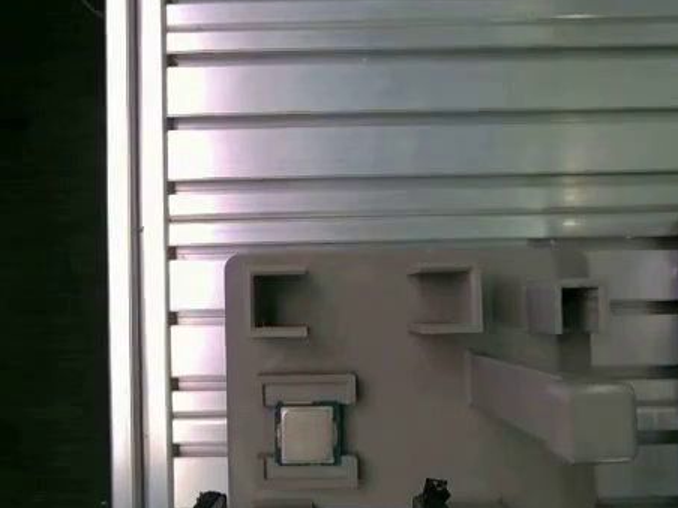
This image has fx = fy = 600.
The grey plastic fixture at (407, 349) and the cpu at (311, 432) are 7.5 cm apart.
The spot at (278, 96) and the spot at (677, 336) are 28.7 cm apart.
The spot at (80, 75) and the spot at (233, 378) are 108.7 cm apart.
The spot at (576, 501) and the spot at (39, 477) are 113.5 cm apart.
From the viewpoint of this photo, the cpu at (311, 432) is 33.6 cm away.
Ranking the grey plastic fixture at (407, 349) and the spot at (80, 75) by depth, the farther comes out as the spot at (80, 75).
